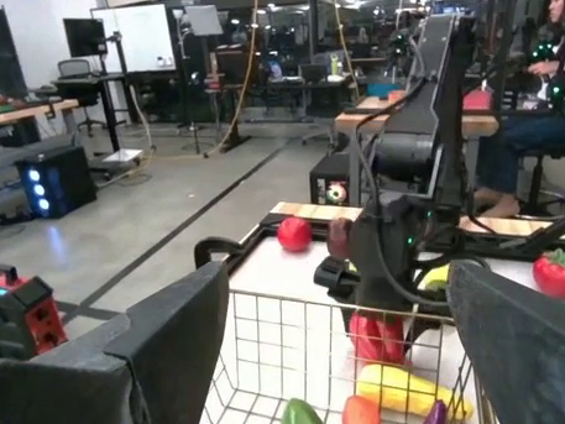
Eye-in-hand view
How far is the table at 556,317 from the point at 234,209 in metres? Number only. 3.06
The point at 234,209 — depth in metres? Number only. 3.10
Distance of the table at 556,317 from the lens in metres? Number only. 0.07
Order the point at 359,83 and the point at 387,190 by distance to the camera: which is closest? point at 387,190
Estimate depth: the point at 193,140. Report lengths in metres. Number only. 4.94
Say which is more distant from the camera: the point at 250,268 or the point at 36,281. point at 36,281
